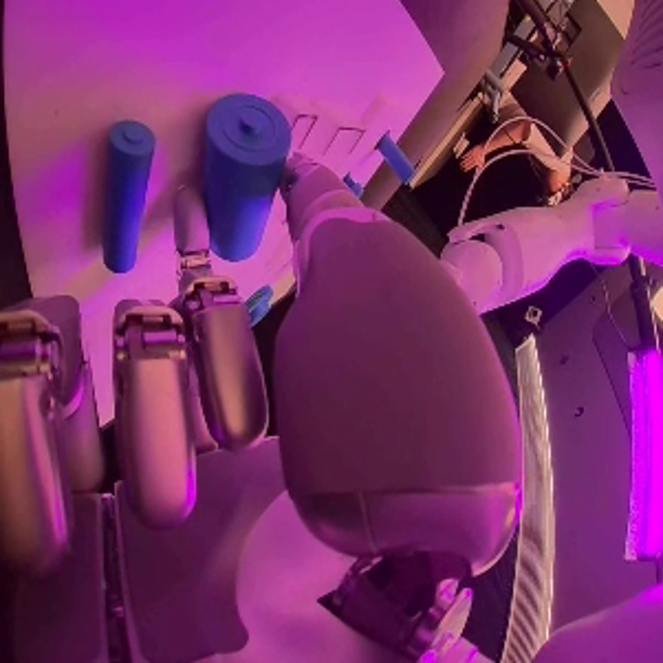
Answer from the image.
<question>whats closer to the camera pixel (150,29) or pixel (269,258)</question>
<answer>pixel (150,29)</answer>
<question>Need depth of pixel (117,117) from the camera. Answer in millimetres.</question>
<answer>approximately 61 mm</answer>
<question>Taking depth into account, what's the distance between pixel (201,91) and pixel (150,29)? Answer in millimetres.</question>
<answer>approximately 30 mm</answer>
<question>From where this photo was taken, how far away is pixel (219,71)? Answer in millimetres.</question>
<answer>approximately 80 mm</answer>
<question>Answer this for the image: pixel (201,91) closer to the camera than pixel (424,67)?</question>
<answer>yes</answer>
<question>Give me the range from the camera to pixel (181,177). Answer in millimetres.</question>
<answer>approximately 104 mm</answer>
